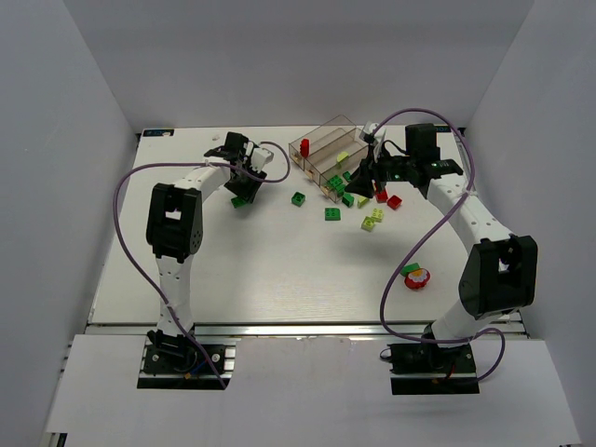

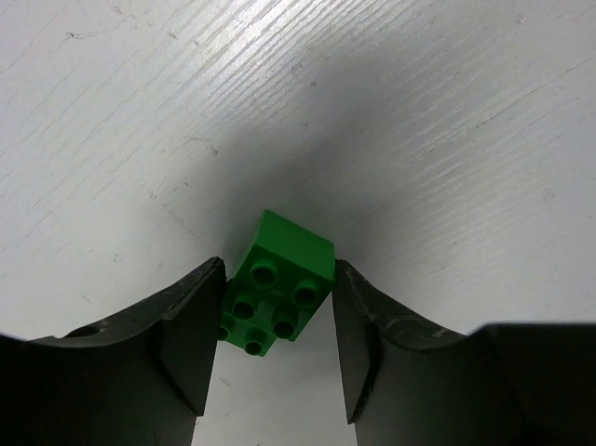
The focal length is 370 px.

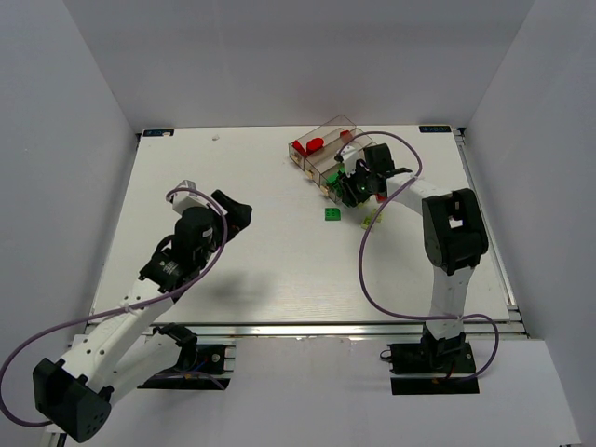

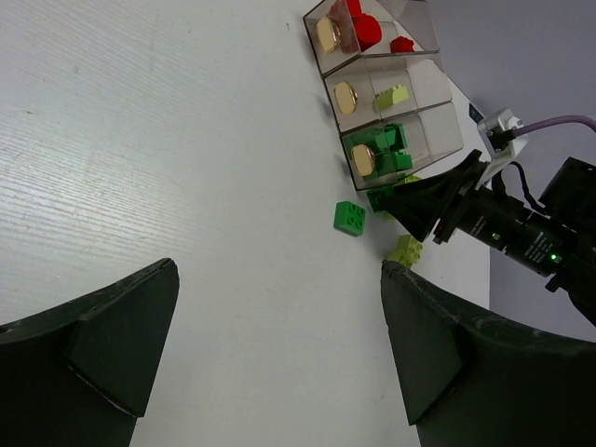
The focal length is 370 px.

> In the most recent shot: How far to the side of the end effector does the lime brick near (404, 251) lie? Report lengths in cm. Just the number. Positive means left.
-16.8
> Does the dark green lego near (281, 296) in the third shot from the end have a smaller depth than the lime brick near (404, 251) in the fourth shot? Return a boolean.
True
